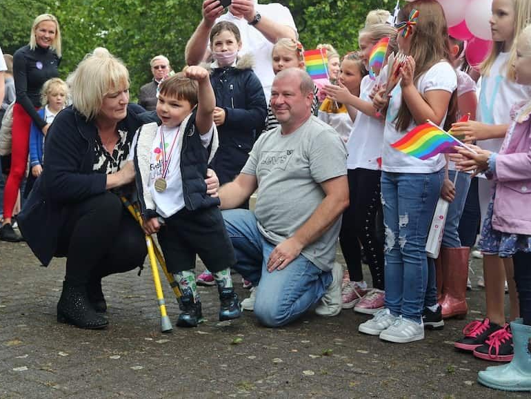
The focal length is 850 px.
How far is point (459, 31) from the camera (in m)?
5.922
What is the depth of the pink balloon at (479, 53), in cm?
604.7
